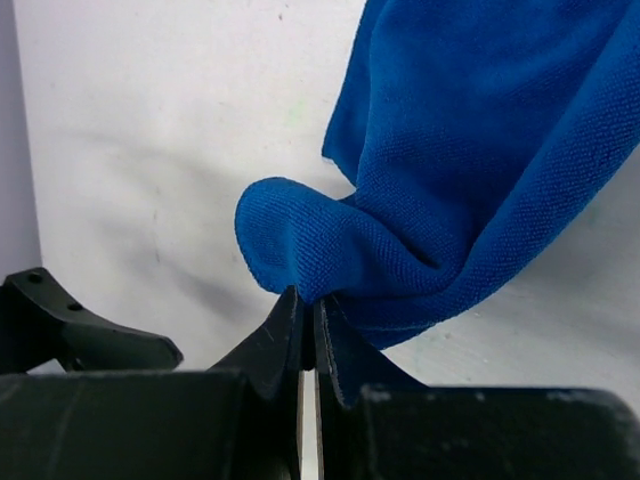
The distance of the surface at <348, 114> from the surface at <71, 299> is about 175 mm.
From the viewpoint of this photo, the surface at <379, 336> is 151 mm away.
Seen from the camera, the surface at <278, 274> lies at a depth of 147 mm.
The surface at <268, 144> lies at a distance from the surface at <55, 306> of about 140 mm.
